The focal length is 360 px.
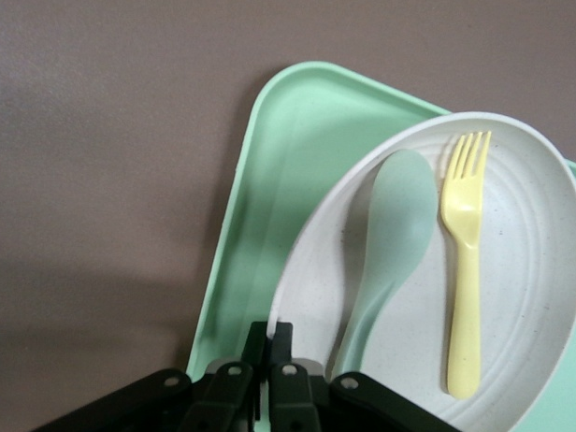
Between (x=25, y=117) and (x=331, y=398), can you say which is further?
(x=25, y=117)

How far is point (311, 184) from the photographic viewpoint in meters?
0.186

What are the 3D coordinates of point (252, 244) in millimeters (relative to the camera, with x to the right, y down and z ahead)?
(-18, 14, 183)

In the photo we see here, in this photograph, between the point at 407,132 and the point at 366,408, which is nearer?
the point at 366,408

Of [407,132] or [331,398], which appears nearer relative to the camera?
[331,398]

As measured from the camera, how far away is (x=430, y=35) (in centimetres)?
20.0

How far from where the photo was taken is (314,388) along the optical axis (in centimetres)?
11.3

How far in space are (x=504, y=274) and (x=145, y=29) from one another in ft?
0.745

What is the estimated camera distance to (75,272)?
0.167 m

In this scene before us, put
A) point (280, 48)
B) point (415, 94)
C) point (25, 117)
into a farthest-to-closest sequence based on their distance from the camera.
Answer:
point (415, 94), point (280, 48), point (25, 117)

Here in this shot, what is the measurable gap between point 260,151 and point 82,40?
88 mm

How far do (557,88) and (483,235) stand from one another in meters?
0.119

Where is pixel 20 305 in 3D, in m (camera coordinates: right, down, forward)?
(-0.120, 0.040, 0.162)

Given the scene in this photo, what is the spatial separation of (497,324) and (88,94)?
24.9 cm

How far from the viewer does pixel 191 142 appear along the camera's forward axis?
0.568 ft

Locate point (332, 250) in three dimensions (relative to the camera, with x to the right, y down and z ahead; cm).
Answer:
(2.1, 1.6, 17.2)

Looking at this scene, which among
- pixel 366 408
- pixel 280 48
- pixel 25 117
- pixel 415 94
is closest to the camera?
pixel 366 408

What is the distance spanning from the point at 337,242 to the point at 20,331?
0.150 m

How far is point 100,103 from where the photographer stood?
160 millimetres

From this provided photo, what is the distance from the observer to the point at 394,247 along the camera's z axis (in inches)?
6.50

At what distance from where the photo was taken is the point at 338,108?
18.5cm

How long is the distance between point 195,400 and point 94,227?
0.098 meters

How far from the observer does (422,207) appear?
0.537 ft
